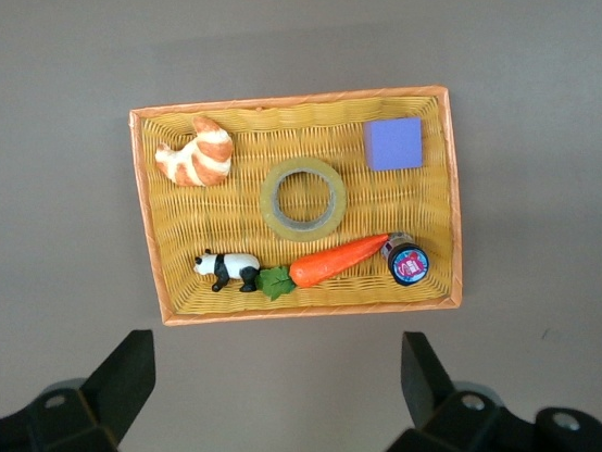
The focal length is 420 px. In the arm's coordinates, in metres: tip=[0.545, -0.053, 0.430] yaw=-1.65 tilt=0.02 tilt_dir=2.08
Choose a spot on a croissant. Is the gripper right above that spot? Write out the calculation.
Croissant: pixel (203, 161)
Going straight down, the gripper lands at: (303, 211)
Offset right in the image ≈ -0.124 m
Offset up in the image ≈ 0.073 m
Image right, in the arm's axes = (cos(yaw), sin(yaw)) = (cos(-1.65), sin(-1.65)) = (-0.079, -0.997)
Image up, in the arm's axes = (-sin(yaw), cos(yaw)) = (0.997, -0.079)
Move = offset right × image right + offset up × image up = -0.124 × (-0.079, -0.997) + 0.073 × (0.997, -0.079) = (0.083, 0.118) m
Target = tip + move = (0.545, -0.053) + (0.083, 0.118) = (0.628, 0.065) m
Distance to move = √(0.083² + 0.118²) = 0.144 m
Lined up (within 0.02 m)? 0.144 ≥ 0.02, so no
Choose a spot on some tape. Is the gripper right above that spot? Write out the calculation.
Tape: pixel (292, 230)
Going straight down, the gripper lands at: (303, 211)
Offset right in the image ≈ -0.013 m
Offset up in the image ≈ -0.018 m
Image right, in the arm's axes = (cos(yaw), sin(yaw)) = (cos(-1.65), sin(-1.65)) = (-0.079, -0.997)
Image up, in the arm's axes = (-sin(yaw), cos(yaw)) = (0.997, -0.079)
Move = offset right × image right + offset up × image up = -0.013 × (-0.079, -0.997) + (-0.018) × (0.997, -0.079) = (-0.017, 0.014) m
Target = tip + move = (0.545, -0.053) + (-0.017, 0.014) = (0.528, -0.039) m
Distance to move = √((-0.017)² + 0.014²) = 0.022 m
Lined up (within 0.02 m)? 0.022 ≥ 0.02, so no
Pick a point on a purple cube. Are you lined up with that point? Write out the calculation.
Purple cube: pixel (391, 139)
Going straight down, the gripper lands at: (303, 211)
Offset right in the image ≈ 0.112 m
Offset up in the image ≈ 0.097 m
Image right, in the arm's axes = (cos(yaw), sin(yaw)) = (cos(-1.65), sin(-1.65)) = (-0.079, -0.997)
Image up, in the arm's axes = (-sin(yaw), cos(yaw)) = (0.997, -0.079)
Move = offset right × image right + offset up × image up = 0.112 × (-0.079, -0.997) + 0.097 × (0.997, -0.079) = (0.088, -0.119) m
Target = tip + move = (0.545, -0.053) + (0.088, -0.119) = (0.633, -0.172) m
Distance to move = √(0.088² + (-0.119)²) = 0.148 m
Lined up (within 0.02 m)? 0.148 ≥ 0.02, so no
